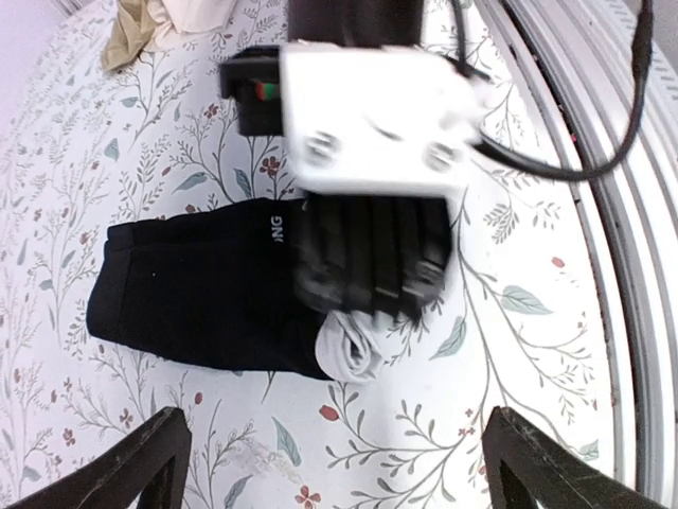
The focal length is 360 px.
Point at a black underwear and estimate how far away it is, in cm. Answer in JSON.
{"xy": [191, 292], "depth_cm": 20.3}
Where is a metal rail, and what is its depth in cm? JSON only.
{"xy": [625, 212], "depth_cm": 18.0}
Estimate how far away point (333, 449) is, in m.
0.179
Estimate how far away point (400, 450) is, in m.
0.171
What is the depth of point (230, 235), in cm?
20.9
